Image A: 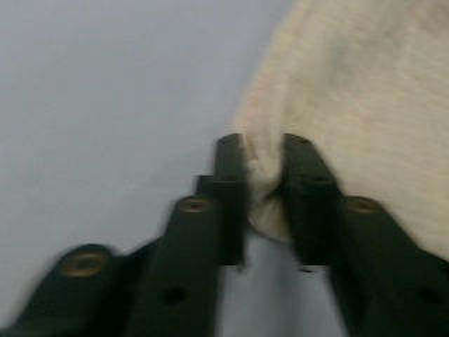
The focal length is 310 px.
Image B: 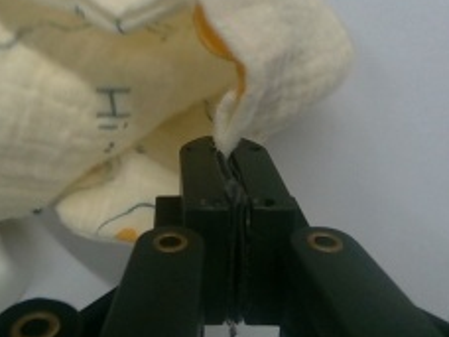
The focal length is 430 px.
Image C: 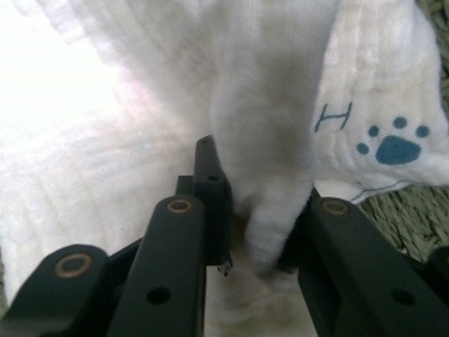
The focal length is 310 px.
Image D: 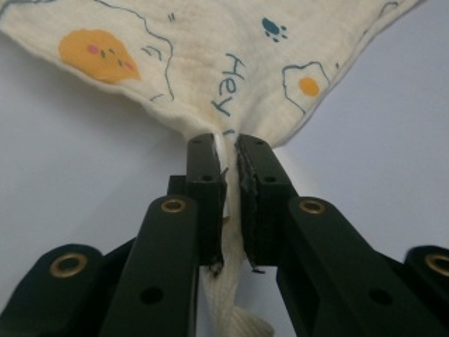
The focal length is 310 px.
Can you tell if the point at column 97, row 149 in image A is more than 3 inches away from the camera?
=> yes
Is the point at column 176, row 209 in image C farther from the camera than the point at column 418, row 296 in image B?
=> no
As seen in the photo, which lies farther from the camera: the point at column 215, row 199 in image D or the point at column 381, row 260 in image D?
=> the point at column 215, row 199 in image D
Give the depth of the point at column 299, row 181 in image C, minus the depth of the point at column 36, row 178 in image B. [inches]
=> -1.0 inches
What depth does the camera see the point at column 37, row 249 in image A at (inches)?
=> 4.0 inches
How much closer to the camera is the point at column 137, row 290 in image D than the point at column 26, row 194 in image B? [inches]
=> 2.4 inches
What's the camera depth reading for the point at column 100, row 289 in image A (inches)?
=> 2.1 inches
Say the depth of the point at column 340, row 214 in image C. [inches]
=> 3.1 inches
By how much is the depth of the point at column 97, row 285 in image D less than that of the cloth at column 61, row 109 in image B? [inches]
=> 1.7 inches
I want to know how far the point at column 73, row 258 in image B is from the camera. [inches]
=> 6.1 inches
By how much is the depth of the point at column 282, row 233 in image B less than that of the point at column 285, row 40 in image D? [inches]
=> 2.9 inches
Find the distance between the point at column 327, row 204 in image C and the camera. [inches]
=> 3.2 inches
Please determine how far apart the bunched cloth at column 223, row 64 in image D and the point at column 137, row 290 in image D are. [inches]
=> 3.9 inches
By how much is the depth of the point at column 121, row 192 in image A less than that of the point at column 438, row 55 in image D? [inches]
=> 3.1 inches
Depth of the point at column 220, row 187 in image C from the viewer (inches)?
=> 3.4 inches
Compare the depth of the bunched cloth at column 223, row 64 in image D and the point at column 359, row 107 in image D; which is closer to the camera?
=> the bunched cloth at column 223, row 64 in image D
